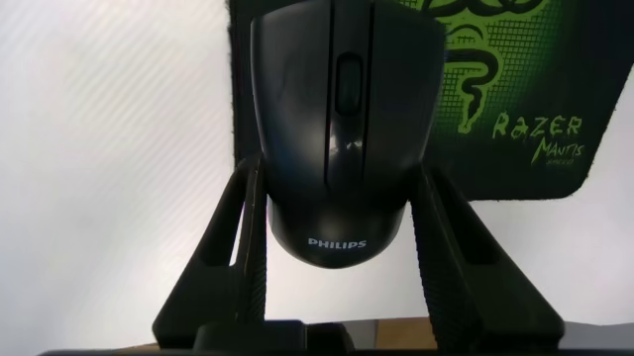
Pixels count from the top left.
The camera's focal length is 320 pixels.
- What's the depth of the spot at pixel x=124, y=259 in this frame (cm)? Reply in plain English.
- The spot at pixel x=124, y=259 appears at a camera distance of 23.0 cm.
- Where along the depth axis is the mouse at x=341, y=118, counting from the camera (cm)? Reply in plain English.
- The depth of the mouse at x=341, y=118 is 9.7 cm.
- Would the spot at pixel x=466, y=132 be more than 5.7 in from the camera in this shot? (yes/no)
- Yes.
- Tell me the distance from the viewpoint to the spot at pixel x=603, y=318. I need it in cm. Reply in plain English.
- The distance between the lens and the spot at pixel x=603, y=318 is 32.3 cm.
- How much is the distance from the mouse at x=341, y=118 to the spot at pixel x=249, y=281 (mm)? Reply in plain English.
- The spot at pixel x=249, y=281 lies at a distance from the mouse at x=341, y=118 of about 53 mm.
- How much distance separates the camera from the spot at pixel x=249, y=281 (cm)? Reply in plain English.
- Seen from the camera, the spot at pixel x=249, y=281 lies at a depth of 8.1 cm.
